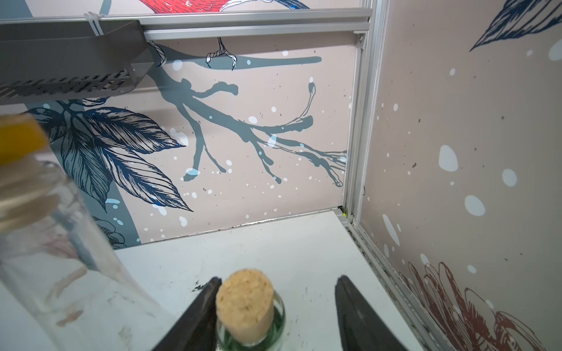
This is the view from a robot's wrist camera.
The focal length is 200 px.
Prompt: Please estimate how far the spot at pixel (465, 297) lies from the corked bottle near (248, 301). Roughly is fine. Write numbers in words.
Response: three hundred fifty-seven millimetres

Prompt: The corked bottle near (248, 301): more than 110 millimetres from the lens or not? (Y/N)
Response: N

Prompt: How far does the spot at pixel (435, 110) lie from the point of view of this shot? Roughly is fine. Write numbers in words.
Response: two hundred seventy-six millimetres

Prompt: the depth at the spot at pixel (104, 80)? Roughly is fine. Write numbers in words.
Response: two hundred fifty millimetres

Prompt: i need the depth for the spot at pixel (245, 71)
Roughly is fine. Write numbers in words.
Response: four hundred three millimetres

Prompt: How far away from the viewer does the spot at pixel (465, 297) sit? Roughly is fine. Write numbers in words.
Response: two hundred seventy-five millimetres

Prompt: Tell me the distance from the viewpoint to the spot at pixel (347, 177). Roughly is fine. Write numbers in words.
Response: five hundred thirty-eight millimetres

